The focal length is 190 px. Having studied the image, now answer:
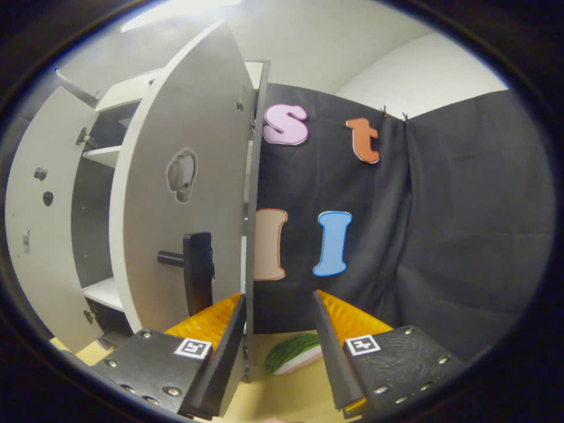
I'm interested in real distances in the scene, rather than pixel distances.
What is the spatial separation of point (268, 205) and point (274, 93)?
603mm

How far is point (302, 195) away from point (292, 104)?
0.484m

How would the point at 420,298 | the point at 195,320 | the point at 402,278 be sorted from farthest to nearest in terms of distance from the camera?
the point at 402,278
the point at 420,298
the point at 195,320

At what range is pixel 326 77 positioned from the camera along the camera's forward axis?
67.39 inches

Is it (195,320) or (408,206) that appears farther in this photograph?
(408,206)

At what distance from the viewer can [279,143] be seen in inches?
28.19

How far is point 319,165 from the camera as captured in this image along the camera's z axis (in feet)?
2.472

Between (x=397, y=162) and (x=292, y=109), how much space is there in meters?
0.621

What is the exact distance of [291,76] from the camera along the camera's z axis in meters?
1.719

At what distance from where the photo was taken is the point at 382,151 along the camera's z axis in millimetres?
840

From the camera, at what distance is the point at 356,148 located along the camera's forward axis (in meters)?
0.799

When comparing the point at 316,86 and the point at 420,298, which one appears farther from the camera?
the point at 316,86

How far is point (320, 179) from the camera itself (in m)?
0.754

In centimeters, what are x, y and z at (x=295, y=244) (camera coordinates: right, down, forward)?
(5.3, 14.9, 73.4)

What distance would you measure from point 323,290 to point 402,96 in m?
1.573

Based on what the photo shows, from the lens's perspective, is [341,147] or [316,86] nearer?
[341,147]

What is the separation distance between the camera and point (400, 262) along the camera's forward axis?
0.834 metres

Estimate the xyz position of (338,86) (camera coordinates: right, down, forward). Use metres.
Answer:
(0.757, -1.858, 1.879)

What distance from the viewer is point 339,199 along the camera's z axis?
30.47 inches

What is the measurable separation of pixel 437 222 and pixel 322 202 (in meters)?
0.596

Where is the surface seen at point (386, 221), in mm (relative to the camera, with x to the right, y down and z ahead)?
(508, 53, 812)

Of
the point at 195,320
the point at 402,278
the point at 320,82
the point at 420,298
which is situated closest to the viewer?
the point at 195,320

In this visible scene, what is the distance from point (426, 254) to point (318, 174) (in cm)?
69.2
